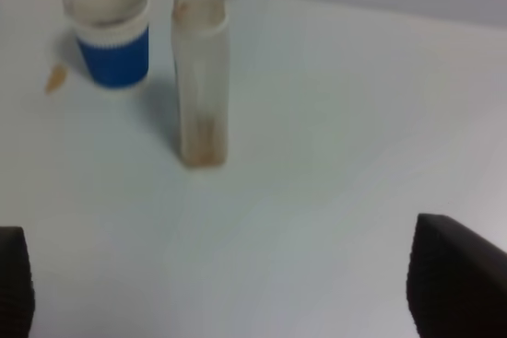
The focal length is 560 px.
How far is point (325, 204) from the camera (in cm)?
45.4
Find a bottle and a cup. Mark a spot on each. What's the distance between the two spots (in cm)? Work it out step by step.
Bottle: at (200, 18), depth ≈ 38.8 cm
Cup: at (106, 5), depth ≈ 51.1 cm
Offset in the image plane ≈ 9.5 cm
Depth offset = 51.1 − 38.8 = 12.3 cm
Total distance = √(offset in the image plane² + depth offset²) = √(9.5² + 12.3²) = 15.5 cm
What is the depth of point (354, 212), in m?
0.45
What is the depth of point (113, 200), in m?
0.45
